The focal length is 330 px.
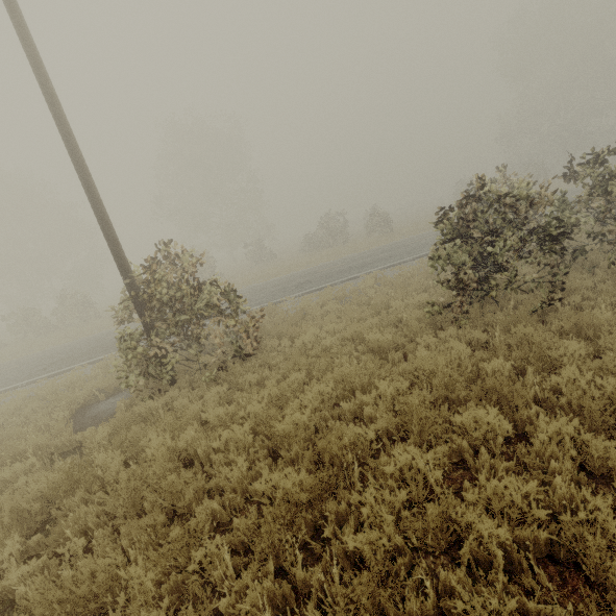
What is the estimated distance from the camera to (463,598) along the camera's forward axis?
8.29 feet

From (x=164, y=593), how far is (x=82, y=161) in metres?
7.89

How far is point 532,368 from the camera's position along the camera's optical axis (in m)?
5.41

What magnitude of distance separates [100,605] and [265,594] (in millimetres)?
1917

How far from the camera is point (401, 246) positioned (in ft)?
65.7

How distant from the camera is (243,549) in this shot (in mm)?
3875

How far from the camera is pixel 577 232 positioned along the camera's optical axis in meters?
8.54

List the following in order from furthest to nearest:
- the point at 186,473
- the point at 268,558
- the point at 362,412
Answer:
the point at 362,412 > the point at 186,473 > the point at 268,558

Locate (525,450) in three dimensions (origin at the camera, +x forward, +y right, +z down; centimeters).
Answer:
(402, 264, 173)

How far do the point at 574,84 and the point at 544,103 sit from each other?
17.4 ft

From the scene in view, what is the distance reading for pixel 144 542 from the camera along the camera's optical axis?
3.95 m

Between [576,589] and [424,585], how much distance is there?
1.21 m

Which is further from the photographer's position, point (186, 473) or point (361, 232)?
point (361, 232)

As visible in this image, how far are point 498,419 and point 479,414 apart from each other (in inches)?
12.4

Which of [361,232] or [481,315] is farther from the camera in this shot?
[361,232]

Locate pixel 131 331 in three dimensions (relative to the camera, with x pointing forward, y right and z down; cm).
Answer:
(762, -403, 55)

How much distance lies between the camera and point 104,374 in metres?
11.6

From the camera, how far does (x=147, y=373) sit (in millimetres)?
8168

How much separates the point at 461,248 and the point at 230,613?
727 centimetres

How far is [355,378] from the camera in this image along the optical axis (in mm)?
6338

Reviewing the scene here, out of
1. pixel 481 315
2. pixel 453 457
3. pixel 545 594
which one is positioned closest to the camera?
pixel 545 594
